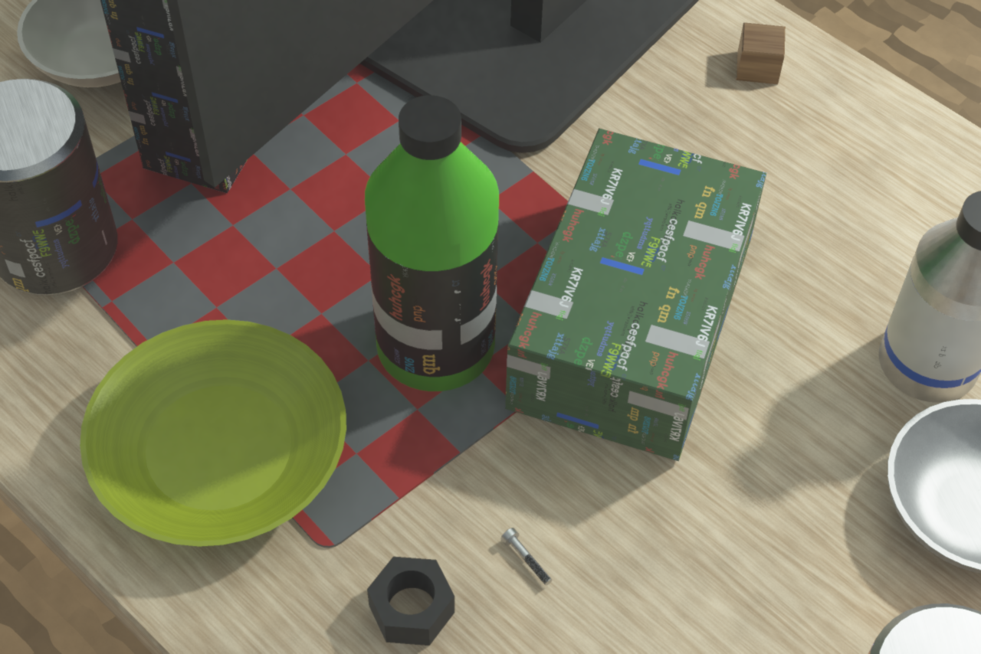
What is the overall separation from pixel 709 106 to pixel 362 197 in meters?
0.234

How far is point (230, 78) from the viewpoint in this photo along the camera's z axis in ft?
2.679

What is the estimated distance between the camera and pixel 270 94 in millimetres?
855

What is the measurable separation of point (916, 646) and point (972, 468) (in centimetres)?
13.4

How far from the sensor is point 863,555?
83.7cm

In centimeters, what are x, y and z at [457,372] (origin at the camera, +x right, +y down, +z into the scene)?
(-1.8, 2.5, 87.8)

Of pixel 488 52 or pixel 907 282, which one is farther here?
pixel 488 52

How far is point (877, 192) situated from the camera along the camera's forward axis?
981mm

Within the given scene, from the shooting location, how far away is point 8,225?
34.14 inches

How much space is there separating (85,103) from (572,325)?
378 mm

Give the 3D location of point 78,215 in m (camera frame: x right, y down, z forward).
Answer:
(-0.229, -0.062, 0.881)

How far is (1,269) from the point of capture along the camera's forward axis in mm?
914

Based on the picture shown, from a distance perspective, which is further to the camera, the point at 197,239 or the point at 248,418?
the point at 197,239

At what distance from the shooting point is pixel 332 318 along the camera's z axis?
91.7 centimetres

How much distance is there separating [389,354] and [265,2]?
0.203m

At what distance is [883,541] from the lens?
2.762 feet

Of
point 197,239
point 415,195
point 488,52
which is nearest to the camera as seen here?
point 415,195
